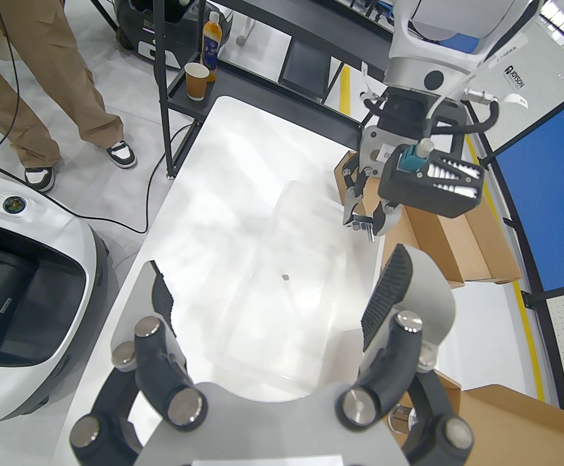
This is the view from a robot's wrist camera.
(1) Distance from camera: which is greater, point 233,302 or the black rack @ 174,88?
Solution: That would be the black rack @ 174,88.
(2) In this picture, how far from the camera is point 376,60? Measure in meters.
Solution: I'd say 0.694 m.
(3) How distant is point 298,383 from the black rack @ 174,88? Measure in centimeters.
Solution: About 90.3 cm.
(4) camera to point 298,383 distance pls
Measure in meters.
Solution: Roughly 0.342 m.
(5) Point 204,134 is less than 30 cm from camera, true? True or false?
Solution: false
